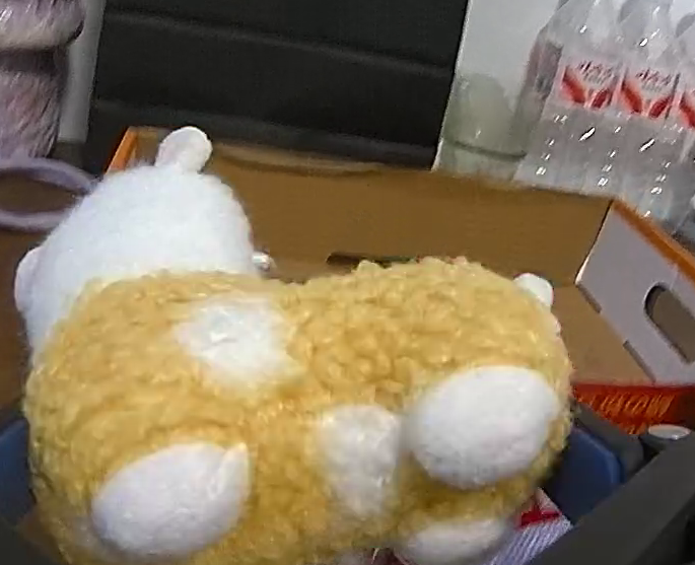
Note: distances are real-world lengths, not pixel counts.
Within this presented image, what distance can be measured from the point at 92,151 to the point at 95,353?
17.64 inches

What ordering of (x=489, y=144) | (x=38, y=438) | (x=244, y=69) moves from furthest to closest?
(x=489, y=144)
(x=244, y=69)
(x=38, y=438)

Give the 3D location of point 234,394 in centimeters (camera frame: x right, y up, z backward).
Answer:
(-1.6, -1.6, -10.5)

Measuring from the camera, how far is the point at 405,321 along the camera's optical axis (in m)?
0.116

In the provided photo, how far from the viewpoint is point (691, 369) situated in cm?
40.1

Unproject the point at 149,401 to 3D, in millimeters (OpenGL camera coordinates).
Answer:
(-27, -17, -102)

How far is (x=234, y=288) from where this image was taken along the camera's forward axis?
0.121 metres

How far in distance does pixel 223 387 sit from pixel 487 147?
1.833 feet

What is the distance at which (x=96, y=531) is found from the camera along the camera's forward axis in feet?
0.328

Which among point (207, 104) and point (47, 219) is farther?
point (207, 104)

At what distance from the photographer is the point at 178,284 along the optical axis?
12.1 cm

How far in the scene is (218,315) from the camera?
11.4 centimetres

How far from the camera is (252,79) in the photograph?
52.1 cm

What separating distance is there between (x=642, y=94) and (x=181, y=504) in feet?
2.076

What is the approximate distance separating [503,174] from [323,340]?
1.809ft

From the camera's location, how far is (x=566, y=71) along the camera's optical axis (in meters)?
0.611

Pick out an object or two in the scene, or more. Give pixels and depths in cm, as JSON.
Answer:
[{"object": "yellow-and-white plush toy", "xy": [293, 399], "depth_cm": 10.7}]

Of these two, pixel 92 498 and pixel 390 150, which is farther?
pixel 390 150
